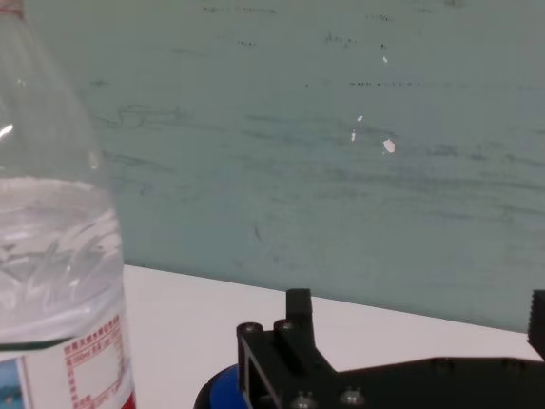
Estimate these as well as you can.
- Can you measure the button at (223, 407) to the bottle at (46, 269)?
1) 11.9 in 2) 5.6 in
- 2) 5.6 in
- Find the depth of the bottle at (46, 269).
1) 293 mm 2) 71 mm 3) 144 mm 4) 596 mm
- 3) 144 mm
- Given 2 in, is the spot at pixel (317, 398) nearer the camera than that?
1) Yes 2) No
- 2) No
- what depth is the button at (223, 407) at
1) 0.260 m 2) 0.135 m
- 1) 0.260 m
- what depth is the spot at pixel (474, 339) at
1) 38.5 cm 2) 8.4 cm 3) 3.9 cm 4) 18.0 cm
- 1) 38.5 cm
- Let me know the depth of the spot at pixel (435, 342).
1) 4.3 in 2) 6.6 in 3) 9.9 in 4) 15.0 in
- 4) 15.0 in
